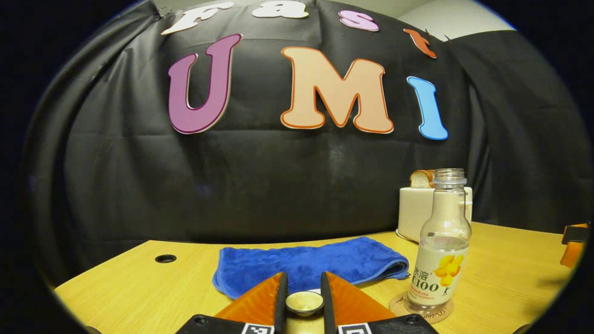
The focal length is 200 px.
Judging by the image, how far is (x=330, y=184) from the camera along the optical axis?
1.668ft

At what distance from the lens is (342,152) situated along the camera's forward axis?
0.511 metres

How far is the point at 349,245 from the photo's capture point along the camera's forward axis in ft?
1.221

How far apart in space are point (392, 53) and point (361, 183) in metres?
0.585

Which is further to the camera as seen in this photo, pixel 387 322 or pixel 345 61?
pixel 345 61

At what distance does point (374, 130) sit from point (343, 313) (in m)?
0.535

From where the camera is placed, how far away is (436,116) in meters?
0.556

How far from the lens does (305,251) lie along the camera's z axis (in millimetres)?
338

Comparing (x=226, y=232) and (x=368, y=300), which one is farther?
(x=226, y=232)

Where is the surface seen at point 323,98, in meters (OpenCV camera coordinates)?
(0.070, -0.216, 0.500)

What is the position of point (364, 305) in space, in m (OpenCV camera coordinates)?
(0.038, 0.089, 0.079)

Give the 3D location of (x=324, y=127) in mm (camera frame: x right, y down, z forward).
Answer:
(72, -120, 505)

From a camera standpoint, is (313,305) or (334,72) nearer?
(313,305)

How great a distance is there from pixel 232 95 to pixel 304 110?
20.3cm

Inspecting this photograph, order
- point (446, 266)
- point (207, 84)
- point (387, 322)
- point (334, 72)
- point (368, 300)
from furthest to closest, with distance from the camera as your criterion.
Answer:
point (334, 72) → point (207, 84) → point (446, 266) → point (368, 300) → point (387, 322)

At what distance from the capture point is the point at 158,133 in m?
0.458

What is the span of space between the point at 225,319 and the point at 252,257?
0.282 metres

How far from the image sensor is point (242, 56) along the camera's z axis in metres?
0.494

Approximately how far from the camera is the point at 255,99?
489 millimetres

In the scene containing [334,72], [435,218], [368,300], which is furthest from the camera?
[334,72]

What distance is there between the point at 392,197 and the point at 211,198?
0.515 metres

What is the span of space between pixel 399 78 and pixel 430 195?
0.465 m

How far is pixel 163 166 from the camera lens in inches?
18.02
